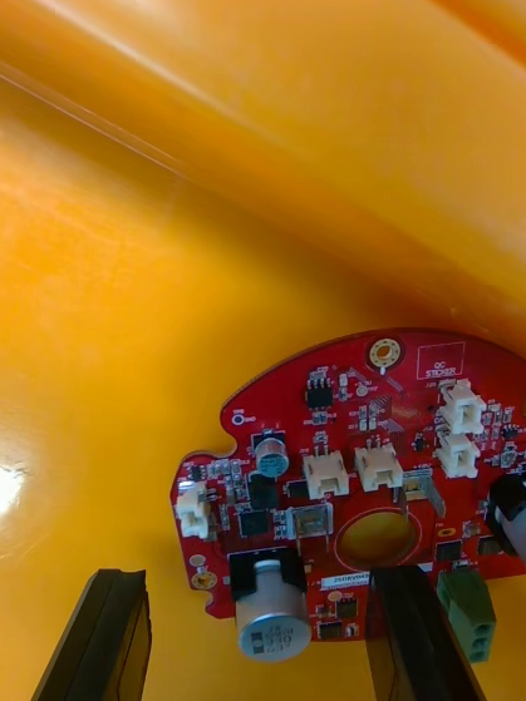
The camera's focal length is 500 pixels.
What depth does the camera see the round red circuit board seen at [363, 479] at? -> 10.0 cm
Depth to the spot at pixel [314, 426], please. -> 10.0 cm
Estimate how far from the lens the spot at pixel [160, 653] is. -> 13.1 cm
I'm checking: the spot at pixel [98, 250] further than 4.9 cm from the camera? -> yep
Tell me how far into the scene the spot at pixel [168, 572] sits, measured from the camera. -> 12.3 cm
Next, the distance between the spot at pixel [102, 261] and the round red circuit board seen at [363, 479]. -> 6.9 cm
